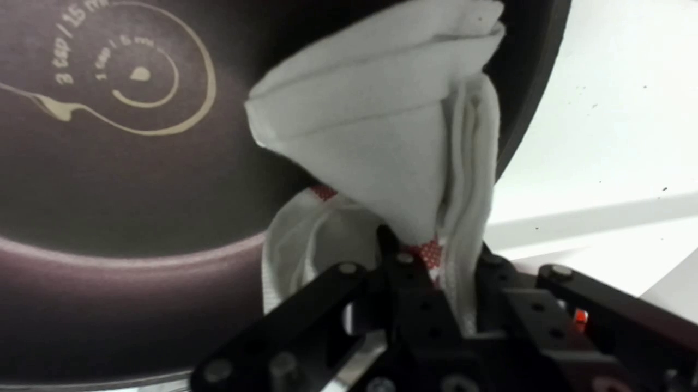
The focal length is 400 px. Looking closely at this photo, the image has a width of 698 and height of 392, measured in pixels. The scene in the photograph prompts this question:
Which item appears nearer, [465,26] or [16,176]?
[465,26]

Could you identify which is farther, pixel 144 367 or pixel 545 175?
pixel 545 175

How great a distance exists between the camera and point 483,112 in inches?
5.45

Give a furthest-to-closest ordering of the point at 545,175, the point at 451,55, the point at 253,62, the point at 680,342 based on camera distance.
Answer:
the point at 545,175 → the point at 253,62 → the point at 451,55 → the point at 680,342

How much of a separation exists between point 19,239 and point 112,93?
0.314ft

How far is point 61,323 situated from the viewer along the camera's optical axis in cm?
20.7

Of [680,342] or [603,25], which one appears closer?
[680,342]

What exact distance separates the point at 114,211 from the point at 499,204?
0.249m

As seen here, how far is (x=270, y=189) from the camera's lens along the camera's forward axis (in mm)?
212

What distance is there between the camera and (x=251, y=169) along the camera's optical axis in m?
0.201

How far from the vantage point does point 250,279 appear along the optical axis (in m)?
0.236

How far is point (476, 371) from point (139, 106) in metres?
0.161

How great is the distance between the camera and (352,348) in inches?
4.56

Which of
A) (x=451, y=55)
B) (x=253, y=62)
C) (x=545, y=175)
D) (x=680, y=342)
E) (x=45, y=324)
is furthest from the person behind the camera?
(x=545, y=175)

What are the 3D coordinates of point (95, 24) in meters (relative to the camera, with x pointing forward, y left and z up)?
(0.144, 0.092, 0.063)

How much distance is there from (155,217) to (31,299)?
7.4 centimetres

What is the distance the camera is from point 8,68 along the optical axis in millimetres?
146

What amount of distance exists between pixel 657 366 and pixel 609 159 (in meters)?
0.243

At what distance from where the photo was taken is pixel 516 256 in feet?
1.017

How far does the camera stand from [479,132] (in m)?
0.139

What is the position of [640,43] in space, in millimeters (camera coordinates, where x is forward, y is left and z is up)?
(232, -167, 89)

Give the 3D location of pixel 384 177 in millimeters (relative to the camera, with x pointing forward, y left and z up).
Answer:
(143, -12, 7)

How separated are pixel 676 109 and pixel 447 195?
0.798 ft
